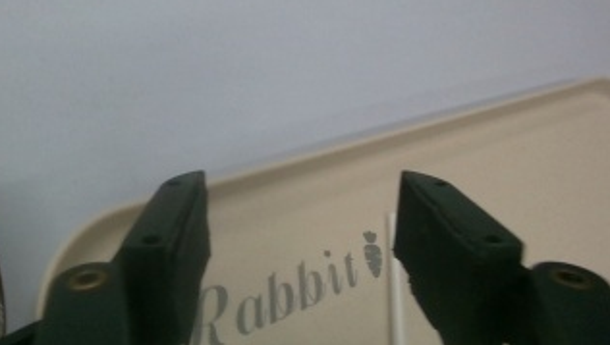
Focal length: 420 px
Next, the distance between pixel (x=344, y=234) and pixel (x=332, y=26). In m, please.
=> ~0.130 metres
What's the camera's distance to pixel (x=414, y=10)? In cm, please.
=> ~28.6 centimetres
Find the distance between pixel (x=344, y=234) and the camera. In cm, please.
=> ~18.2 centimetres
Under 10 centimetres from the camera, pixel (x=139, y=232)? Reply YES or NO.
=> YES
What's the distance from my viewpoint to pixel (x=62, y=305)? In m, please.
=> ~0.057 metres
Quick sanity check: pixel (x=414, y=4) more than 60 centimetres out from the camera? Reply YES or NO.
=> NO
